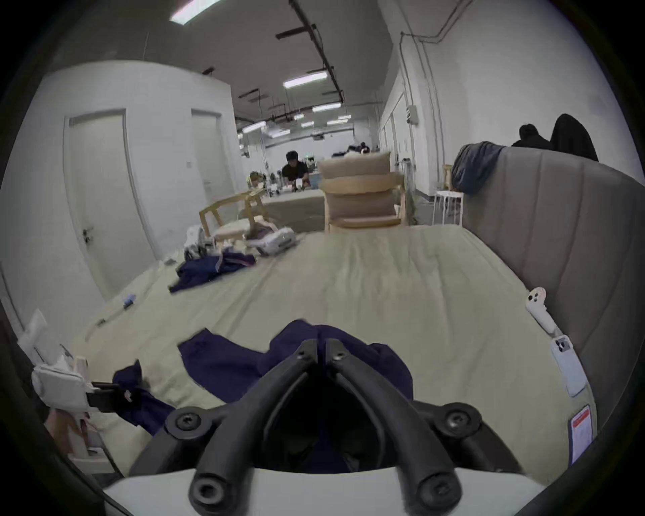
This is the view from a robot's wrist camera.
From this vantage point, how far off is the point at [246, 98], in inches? 240.8 inches.
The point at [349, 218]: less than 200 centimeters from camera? Yes.
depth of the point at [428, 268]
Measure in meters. 0.529 meters.
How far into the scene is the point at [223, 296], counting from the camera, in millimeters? 567 millimeters.
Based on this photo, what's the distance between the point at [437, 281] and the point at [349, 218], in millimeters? 808 millimeters.
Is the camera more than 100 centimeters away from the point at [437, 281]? No.
